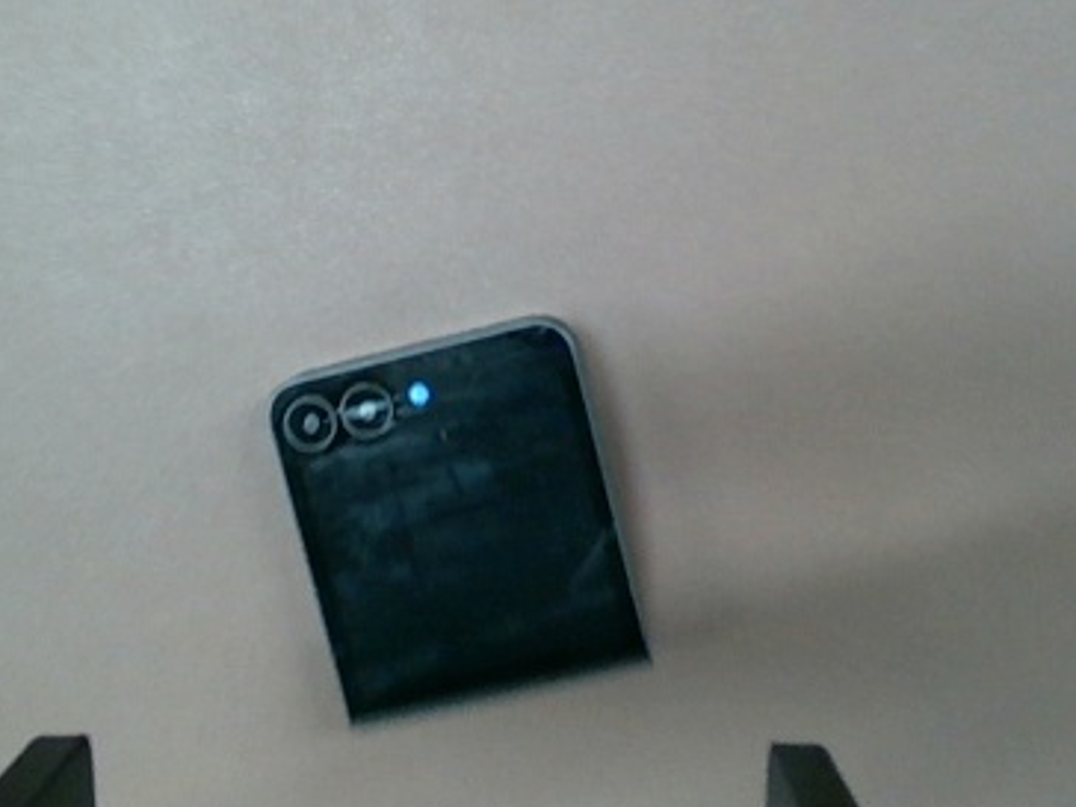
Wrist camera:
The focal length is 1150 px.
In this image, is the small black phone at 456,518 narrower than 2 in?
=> no
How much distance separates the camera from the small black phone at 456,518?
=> roughly 10.6 in
